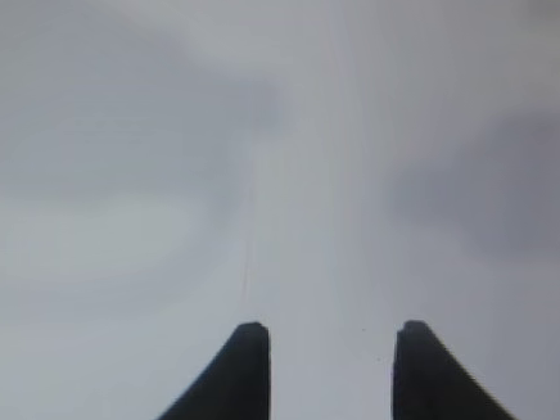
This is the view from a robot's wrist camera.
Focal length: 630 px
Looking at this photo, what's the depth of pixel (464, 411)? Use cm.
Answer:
8.5cm
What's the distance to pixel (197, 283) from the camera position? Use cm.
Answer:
26.8cm
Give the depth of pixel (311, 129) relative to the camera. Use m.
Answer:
0.270m
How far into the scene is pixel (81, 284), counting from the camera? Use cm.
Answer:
26.5cm
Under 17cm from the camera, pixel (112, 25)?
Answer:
no
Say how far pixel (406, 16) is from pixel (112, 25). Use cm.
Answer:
12.3cm
